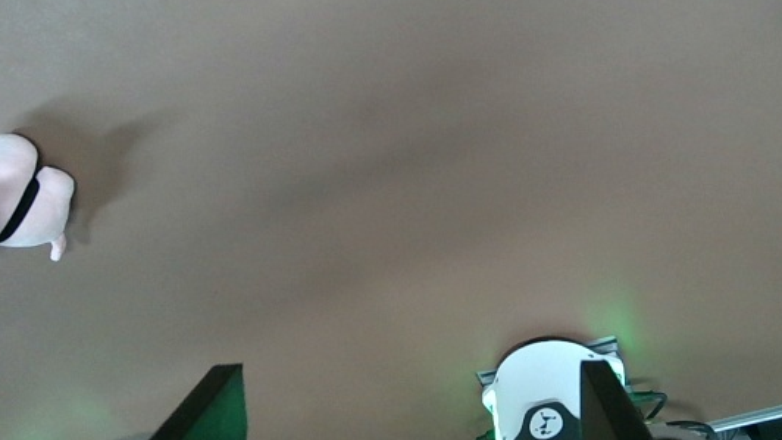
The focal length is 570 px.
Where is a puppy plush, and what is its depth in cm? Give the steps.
Pixel: (24, 200)
Opposite edges: (25, 139), (25, 246)
Size in pixels = 246 - 139 = 107 px
Actual size: about 11.4 cm
Distance = focal length * actual size / size in pixels = 570 * 11.4 / 107 = 60.7 cm
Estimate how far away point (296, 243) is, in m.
0.664
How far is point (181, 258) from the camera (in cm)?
68.0
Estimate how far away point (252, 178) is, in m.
0.626
